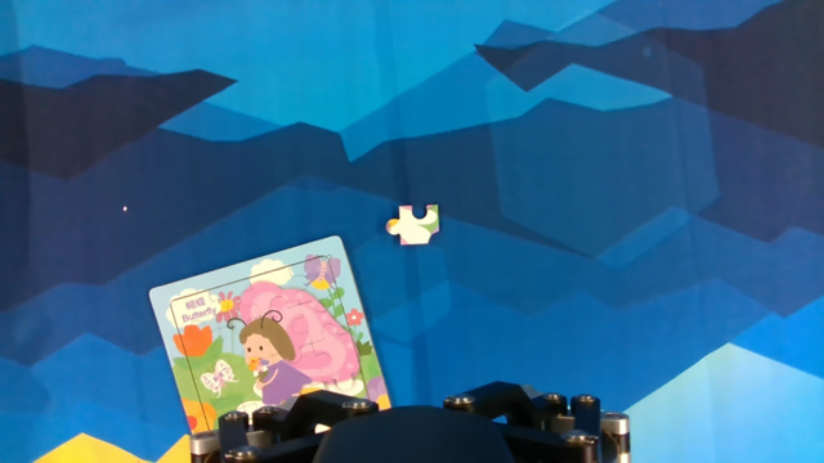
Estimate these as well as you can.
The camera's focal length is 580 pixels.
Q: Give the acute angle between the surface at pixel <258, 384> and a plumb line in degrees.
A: About 89°.
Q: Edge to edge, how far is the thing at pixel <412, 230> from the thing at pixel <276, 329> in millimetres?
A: About 35 mm.
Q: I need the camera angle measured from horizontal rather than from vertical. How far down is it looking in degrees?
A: About 89°.
